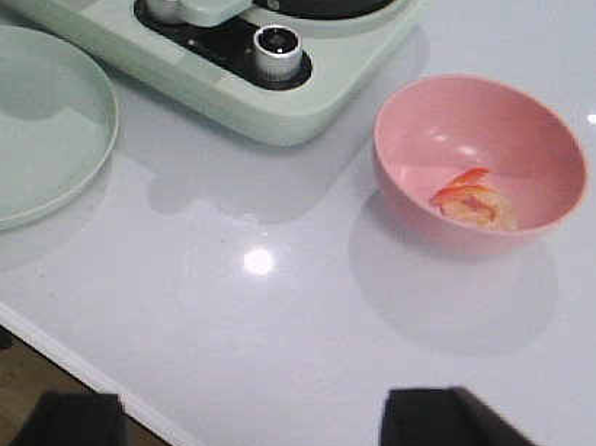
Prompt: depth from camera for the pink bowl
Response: 49.3 cm.

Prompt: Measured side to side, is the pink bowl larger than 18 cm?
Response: No.

